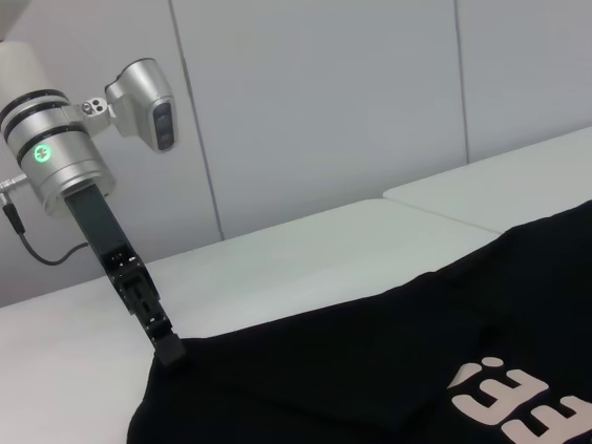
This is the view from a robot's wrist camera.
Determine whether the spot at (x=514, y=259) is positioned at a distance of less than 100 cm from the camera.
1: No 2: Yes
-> 2
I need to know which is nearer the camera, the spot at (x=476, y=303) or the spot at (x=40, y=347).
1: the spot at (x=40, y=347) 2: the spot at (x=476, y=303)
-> 2
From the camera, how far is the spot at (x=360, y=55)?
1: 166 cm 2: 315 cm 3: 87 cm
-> 3
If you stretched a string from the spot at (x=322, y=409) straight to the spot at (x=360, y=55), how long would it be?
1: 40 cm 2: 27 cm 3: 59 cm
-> 3
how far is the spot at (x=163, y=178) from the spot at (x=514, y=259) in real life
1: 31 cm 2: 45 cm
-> 2
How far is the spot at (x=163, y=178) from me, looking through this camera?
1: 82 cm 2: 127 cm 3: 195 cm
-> 1
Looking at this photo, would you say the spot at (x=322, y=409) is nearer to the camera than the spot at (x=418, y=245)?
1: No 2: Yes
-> 2
